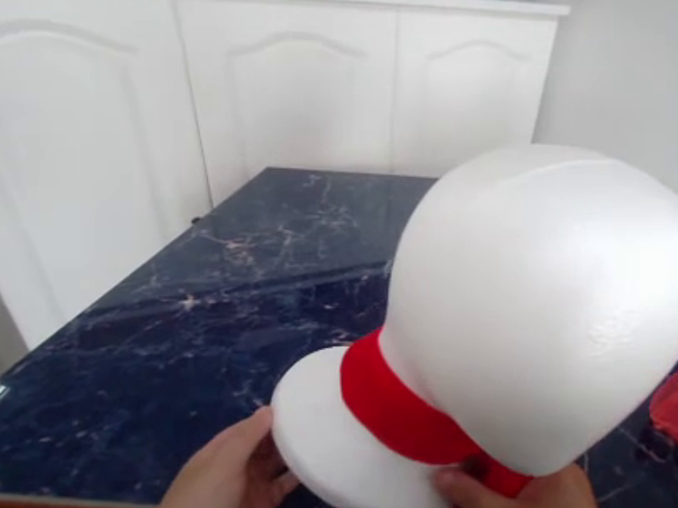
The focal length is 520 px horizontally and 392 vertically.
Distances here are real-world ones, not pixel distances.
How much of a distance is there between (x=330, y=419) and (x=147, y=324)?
313 mm

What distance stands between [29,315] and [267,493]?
1.03m

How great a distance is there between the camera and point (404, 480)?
0.31m

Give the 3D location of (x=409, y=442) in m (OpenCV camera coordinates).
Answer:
(0.044, 0.145, 0.313)

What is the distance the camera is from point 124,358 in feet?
1.71

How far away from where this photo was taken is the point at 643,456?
383 millimetres

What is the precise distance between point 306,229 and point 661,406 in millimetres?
530

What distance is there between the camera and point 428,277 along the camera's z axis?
0.908ft

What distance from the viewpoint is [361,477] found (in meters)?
0.31

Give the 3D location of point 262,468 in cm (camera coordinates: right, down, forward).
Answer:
(-4.7, 18.9, 37.7)

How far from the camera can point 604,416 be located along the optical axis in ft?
0.80

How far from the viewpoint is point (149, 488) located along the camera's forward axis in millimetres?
394

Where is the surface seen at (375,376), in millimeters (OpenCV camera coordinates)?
(25, 99, 331)

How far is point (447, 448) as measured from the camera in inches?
12.38

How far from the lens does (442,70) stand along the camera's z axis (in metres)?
1.06
